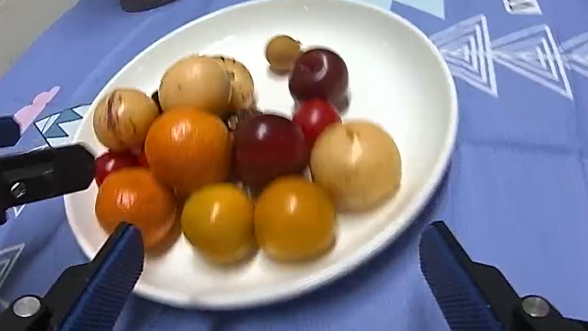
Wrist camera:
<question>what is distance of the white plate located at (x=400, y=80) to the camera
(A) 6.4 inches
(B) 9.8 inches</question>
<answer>B</answer>
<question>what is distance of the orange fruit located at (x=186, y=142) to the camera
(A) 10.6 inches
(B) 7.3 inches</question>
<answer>B</answer>
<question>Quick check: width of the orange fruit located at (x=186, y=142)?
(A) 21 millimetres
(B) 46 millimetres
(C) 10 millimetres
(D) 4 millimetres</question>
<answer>B</answer>
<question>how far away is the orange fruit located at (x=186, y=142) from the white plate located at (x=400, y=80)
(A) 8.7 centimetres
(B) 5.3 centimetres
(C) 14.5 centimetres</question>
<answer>C</answer>
